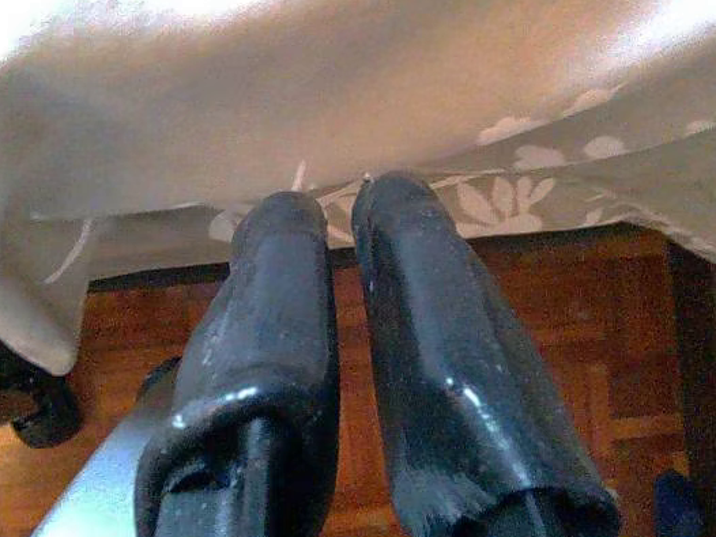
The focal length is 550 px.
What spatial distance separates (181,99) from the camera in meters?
0.12

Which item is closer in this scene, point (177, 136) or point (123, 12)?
point (123, 12)

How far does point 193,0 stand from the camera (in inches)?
3.94

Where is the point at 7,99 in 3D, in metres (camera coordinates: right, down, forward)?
(-0.071, -0.034, 0.106)

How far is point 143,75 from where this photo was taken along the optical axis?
108 millimetres

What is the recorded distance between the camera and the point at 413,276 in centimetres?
6.7

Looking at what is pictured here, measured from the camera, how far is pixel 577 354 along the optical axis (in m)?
0.73

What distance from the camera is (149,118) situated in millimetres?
122

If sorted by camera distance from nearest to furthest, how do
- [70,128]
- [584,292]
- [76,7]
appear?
[76,7] < [70,128] < [584,292]

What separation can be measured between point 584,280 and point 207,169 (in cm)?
65.3

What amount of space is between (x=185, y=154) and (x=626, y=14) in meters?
0.11

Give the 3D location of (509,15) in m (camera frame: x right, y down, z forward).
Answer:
(0.034, -0.057, 0.123)

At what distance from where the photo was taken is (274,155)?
149mm

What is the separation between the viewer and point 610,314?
2.382 feet

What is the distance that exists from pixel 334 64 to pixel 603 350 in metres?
0.71

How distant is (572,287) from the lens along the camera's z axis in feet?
2.34

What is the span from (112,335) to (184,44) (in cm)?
61.1

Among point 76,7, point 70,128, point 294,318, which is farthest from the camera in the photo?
point 70,128

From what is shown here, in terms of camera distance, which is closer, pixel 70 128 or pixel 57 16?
pixel 57 16

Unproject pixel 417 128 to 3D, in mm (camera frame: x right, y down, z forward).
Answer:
(16, -38, 148)

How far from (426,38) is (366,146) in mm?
38

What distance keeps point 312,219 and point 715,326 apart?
2.492 ft
